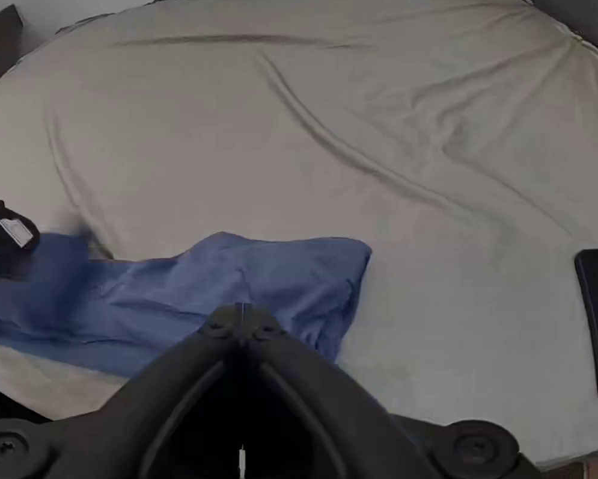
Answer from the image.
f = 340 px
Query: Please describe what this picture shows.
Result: A black gripper is positioned over a large surface covered with wrinkled, light-coloured fabric, on which a blue cloth lies towards the left.
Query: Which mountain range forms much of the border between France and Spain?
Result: The Pyrenees
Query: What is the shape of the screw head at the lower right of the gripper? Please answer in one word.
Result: Round
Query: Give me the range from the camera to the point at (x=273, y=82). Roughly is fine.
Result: 54 centimetres
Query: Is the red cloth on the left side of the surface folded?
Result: The cloth on the left side is blue rather than red, and it appears to be folded.
